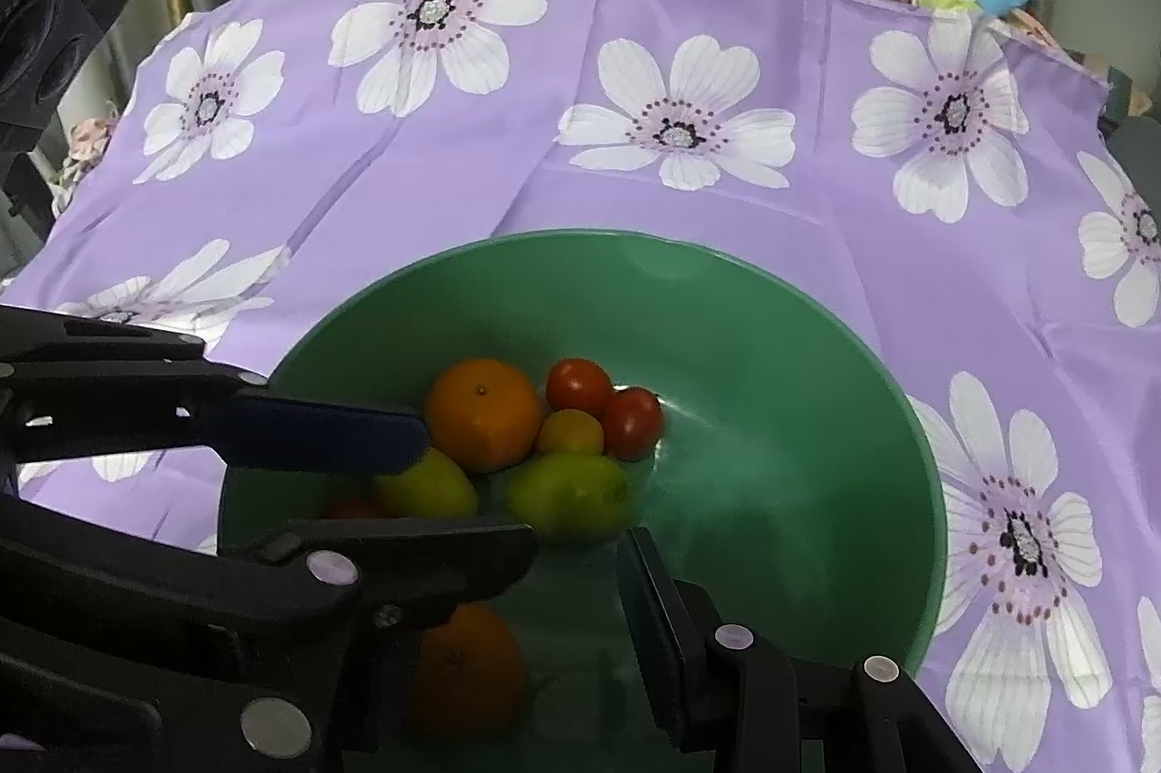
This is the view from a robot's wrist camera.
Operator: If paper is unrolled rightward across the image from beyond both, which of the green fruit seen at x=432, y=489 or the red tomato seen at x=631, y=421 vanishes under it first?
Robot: the green fruit
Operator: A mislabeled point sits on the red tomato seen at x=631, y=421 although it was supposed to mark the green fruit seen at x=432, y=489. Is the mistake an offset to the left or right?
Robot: right
